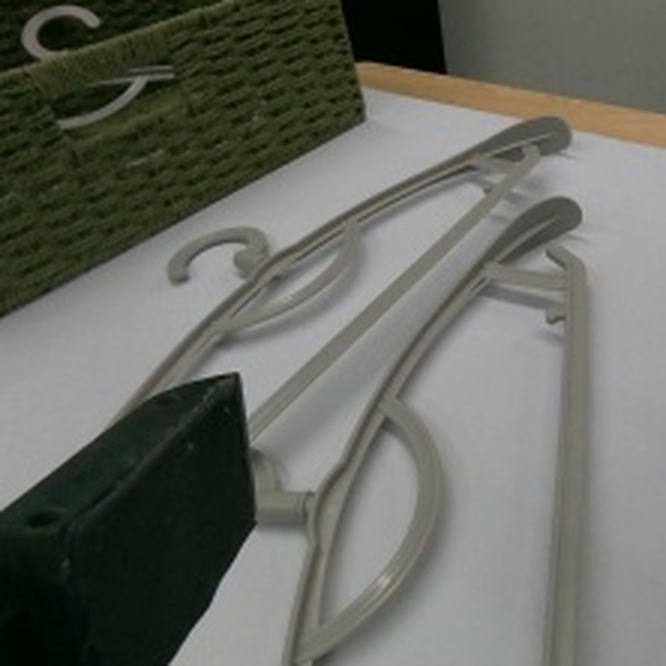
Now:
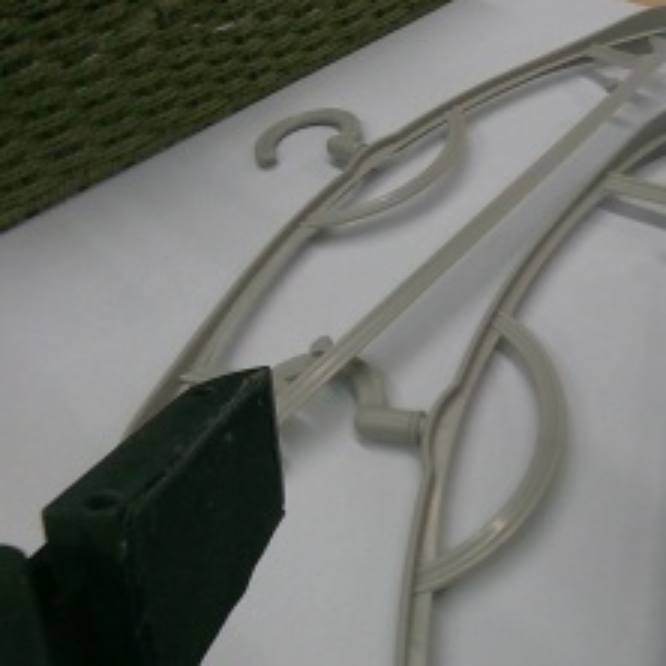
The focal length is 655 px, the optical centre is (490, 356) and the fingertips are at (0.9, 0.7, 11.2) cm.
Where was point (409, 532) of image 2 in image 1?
[293, 606]
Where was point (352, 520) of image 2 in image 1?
[240, 601]
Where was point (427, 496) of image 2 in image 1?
[312, 569]
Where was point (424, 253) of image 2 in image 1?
[320, 343]
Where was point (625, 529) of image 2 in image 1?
[499, 582]
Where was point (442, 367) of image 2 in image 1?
[330, 450]
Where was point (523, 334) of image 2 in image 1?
[406, 413]
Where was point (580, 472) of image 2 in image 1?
[457, 536]
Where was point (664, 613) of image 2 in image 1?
[535, 657]
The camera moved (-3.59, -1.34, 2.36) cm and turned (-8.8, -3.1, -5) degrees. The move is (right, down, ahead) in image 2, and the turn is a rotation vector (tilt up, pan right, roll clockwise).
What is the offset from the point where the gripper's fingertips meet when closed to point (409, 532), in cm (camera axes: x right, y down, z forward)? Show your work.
Match in image 1: (293, 606)
Lens distortion: small
Corrected for the turn = (293, 606) rotated by (8.8, 3.1, 5) degrees = (323, 478)
Disparity in x = 323 − 409 = -86 px
Pixels from centre = 323 − 490 = -167 px
Depth = (focal length × move right − pixels from centre × move ahead) ÷ disparity = (655 × (-3.59) − (-167) × 2.36) ÷ (-86) = (-2351.45 − (-394.12)) ÷ (-86) = -1957.33 ÷ (-86) = 22.8 cm
Right of the camera = (x − centre x) × depth ÷ focal length = (409 − 490) × 22.8 ÷ 655 = -2.8 cm
Down from the camera = (y − centre y) × depth ÷ focal length = (532 − 356) × 22.8 ÷ 655 = 6.1 cm
Offset = (right, down, depth) − fingertips = (-2.8, 6.1, 22.8) − (0.9, 0.7, 11.2) = (-3.7, 5.4, 11.6) cm
Between the fingers? no
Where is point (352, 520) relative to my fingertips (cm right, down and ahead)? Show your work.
Match in image 1: (240, 601)
Lens distortion: small
Corrected for the turn = (240, 601) rotated by (8.8, 3.1, 5) degrees = (274, 469)
Disparity in x = 274 − 352 = -78 px
Pixels from centre = 274 − 490 = -216 px
Depth = (focal length × move right − pixels from centre × move ahead) ÷ disparity = (655 × (-3.59) − (-216) × 2.36) ÷ (-78) = (-2351.45 − (-509.76)) ÷ (-78) = -1841.69 ÷ (-78) = 23.6 cm
Right of the camera = (x − centre x) × depth ÷ focal length = (352 − 490) × 23.6 ÷ 655 = -5.0 cm
Down from the camera = (y − centre y) × depth ÷ focal length = (520 − 356) × 23.6 ÷ 655 = 5.9 cm
Offset = (right, down, depth) − fingertips = (-5.0, 5.9, 23.6) − (0.9, 0.7, 11.2) = (-5.9, 5.2, 12.4) cm
Between the fingers? no
